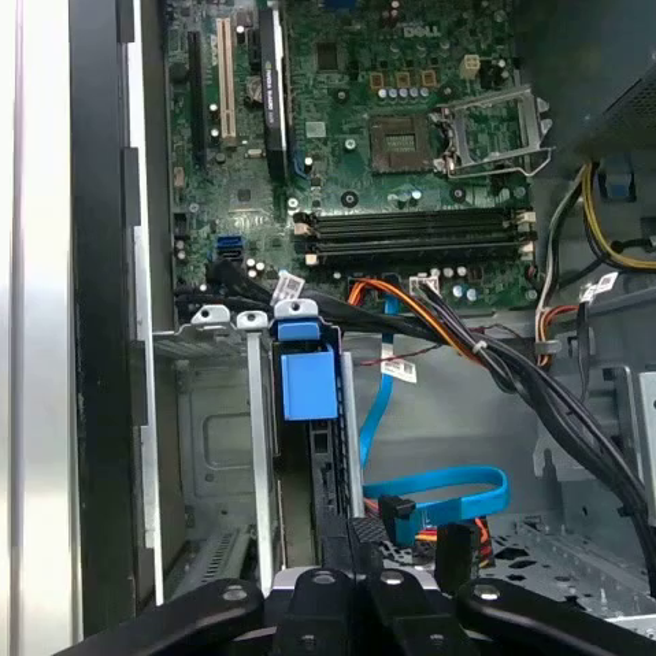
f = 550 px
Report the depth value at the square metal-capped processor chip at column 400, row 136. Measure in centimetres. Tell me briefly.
Somewhere near 38.1 cm.
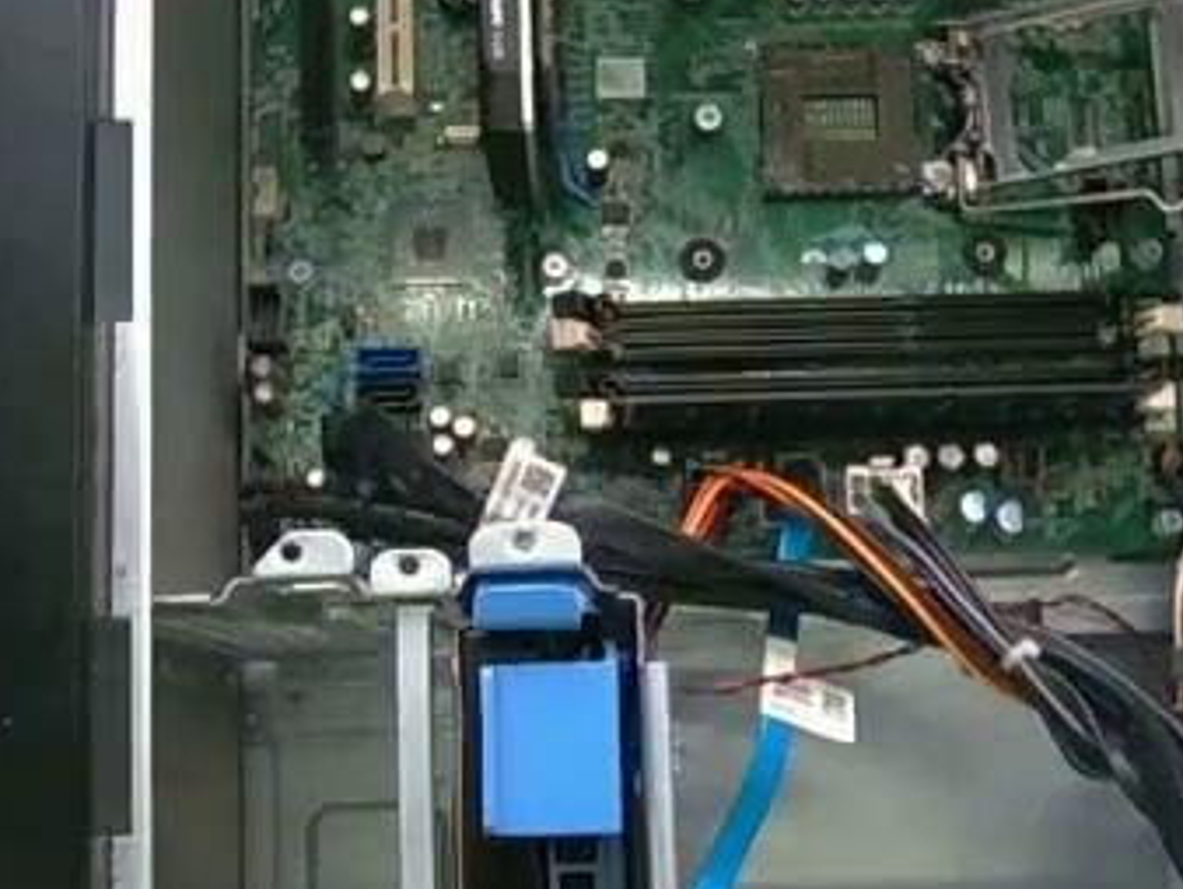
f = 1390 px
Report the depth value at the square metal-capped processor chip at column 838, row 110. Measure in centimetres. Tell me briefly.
Somewhere near 37.5 cm.
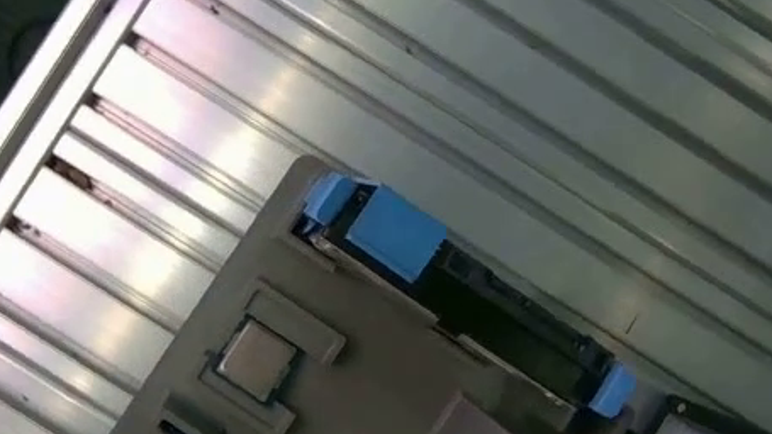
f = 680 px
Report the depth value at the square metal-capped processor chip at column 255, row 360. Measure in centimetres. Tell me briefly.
Somewhere near 35.0 cm.
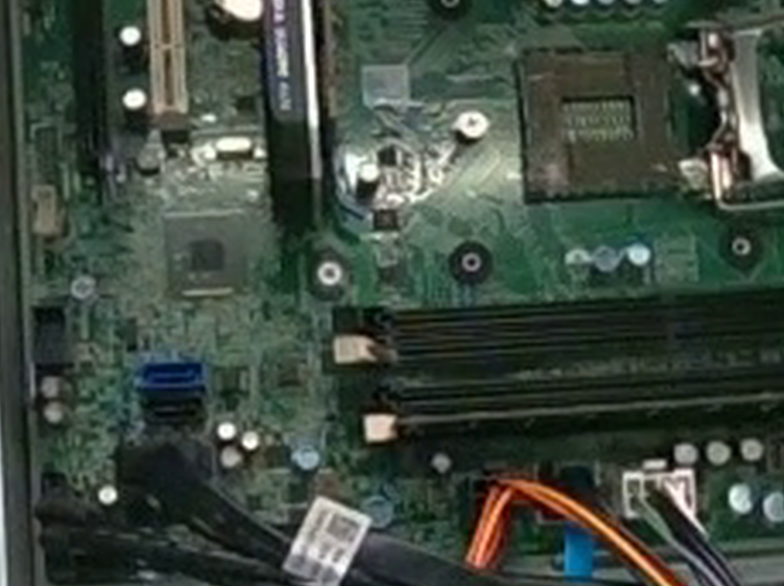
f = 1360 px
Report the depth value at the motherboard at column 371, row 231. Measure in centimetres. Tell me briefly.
Somewhere near 37.7 cm.
